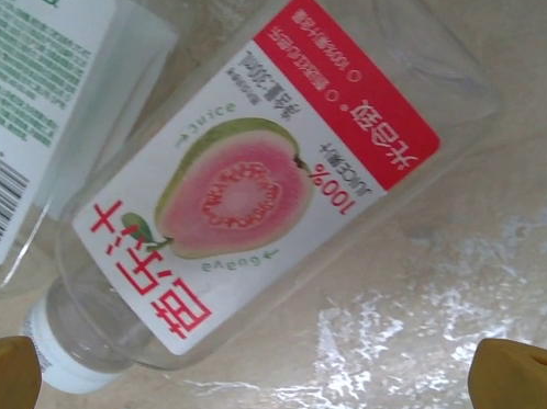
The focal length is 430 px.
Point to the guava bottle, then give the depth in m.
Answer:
(265,190), 0.110 m

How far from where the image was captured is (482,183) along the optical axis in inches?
5.67

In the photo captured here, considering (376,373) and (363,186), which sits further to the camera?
(376,373)

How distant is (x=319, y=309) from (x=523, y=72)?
10.3 centimetres

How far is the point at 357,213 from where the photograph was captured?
0.353ft

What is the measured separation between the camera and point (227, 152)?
11.1 centimetres

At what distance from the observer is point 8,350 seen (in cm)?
8.2

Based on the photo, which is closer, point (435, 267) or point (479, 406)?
point (479, 406)

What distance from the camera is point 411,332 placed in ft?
0.505

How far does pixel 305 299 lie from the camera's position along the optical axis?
160 mm

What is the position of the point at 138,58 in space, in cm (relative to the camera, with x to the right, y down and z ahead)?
(-4.2, -4.5, 13.2)

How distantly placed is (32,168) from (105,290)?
0.044 meters

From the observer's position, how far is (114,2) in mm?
116

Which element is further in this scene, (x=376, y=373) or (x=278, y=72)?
(x=376, y=373)

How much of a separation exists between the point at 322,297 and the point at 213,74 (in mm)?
89

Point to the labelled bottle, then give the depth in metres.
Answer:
(1, 108), 0.129 metres

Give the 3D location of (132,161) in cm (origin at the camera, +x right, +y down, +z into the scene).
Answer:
(-3.9, -1.2, 11.8)

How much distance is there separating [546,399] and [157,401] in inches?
5.82

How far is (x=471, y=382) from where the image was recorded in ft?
0.317
